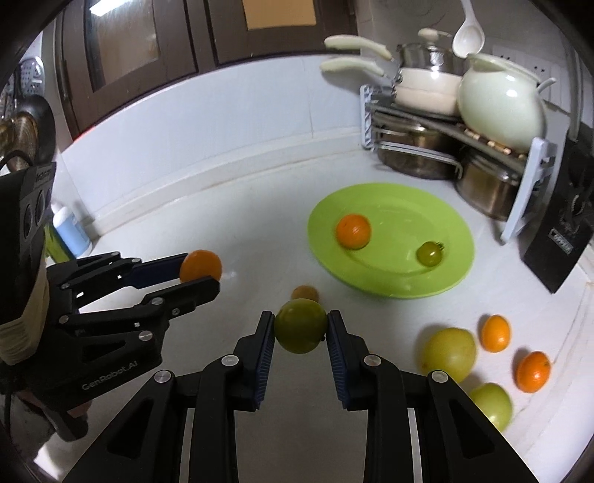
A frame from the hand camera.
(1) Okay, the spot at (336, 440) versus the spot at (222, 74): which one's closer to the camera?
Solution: spot at (336, 440)
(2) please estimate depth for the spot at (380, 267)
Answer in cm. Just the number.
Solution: 24.1
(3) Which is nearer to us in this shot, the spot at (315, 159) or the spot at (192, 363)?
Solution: spot at (192, 363)
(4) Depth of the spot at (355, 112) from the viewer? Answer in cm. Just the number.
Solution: 45.9
